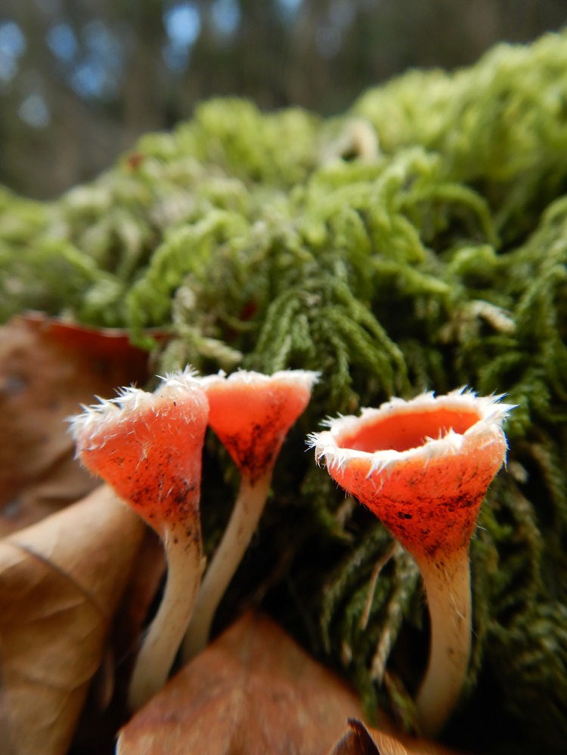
What is the length of the white mushroom stem at x=227, y=559 at its widest or tallest, whichever is longer, in meters? A rough figure will do.
0.01 m
I want to know how far the cup-shaped mushroom at x=425, y=507 is from the camera. In meters, please. A rough figure will do.
0.02 m
